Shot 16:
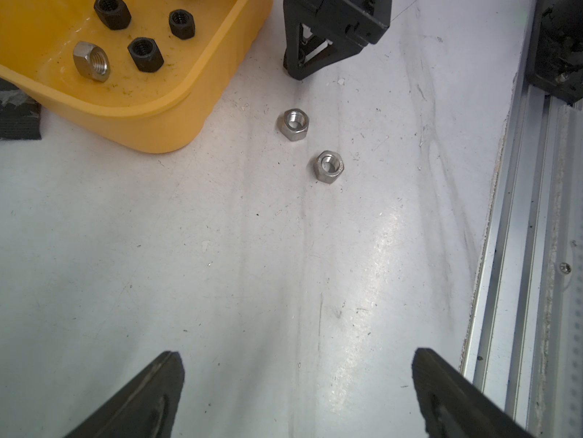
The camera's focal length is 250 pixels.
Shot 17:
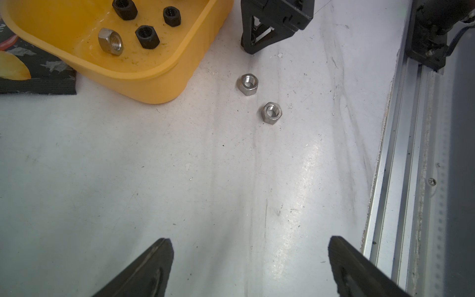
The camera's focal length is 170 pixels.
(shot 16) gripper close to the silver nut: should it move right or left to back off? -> Right.
